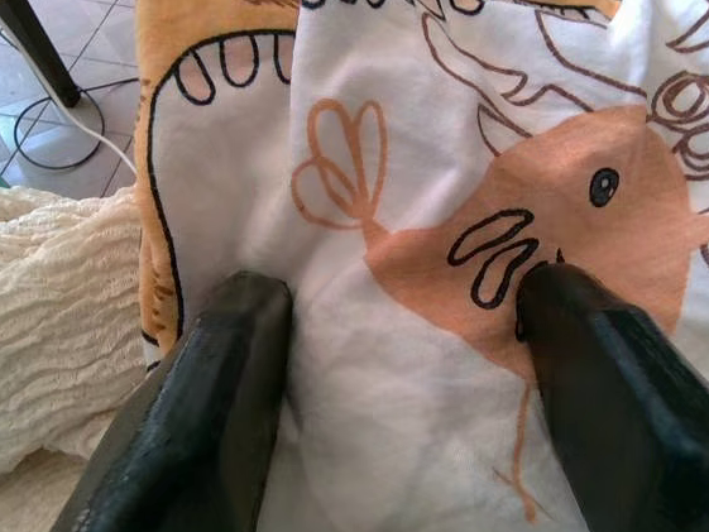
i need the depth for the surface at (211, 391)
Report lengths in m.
0.063 m
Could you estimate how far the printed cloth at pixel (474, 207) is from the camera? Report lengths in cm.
9.4 cm
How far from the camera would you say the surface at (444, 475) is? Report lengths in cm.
8.2 cm
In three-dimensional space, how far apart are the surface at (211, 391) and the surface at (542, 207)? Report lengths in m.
0.069 m
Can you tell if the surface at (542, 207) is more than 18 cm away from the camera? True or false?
false
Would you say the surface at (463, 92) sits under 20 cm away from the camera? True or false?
true
